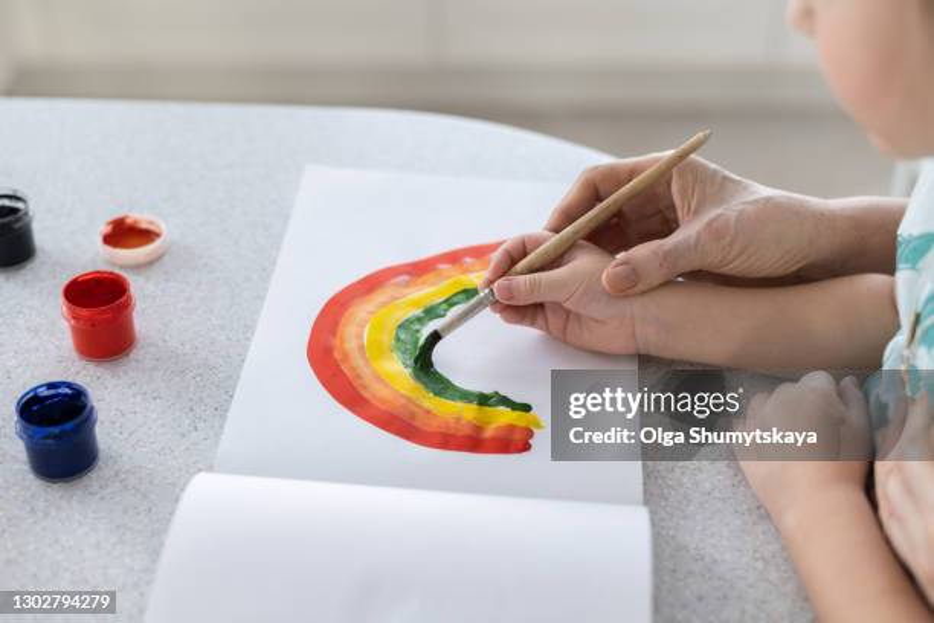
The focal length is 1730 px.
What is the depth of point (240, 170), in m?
0.959
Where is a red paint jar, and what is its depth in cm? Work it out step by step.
Pixel: (99, 315)
Endpoints: (90, 272), (109, 358)
Size in the image = √((109 - 90)² + (358 - 272)²) = 88 px
True size ≈ 4.2 cm
Depth = focal length × true size / size in the image = 1730 × 4.2 / 88 = 82.6 cm
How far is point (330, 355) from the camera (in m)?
0.833
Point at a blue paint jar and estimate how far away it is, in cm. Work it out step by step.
Pixel: (58, 429)
Endpoints: (49, 382), (67, 478)
Size in the image = √((67 - 49)² + (478 - 382)²) = 98 px
True size ≈ 4.3 cm
Depth = focal length × true size / size in the image = 1730 × 4.3 / 98 = 75.9 cm
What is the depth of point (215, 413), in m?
0.801
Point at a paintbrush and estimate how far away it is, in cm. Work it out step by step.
Pixel: (566, 237)
Endpoints: (420, 350), (710, 133)
Size in the image = √((710 - 420)² + (350 - 133)²) = 362 px
True size ≈ 17.6 cm
Depth = focal length × true size / size in the image = 1730 × 17.6 / 362 = 84.1 cm
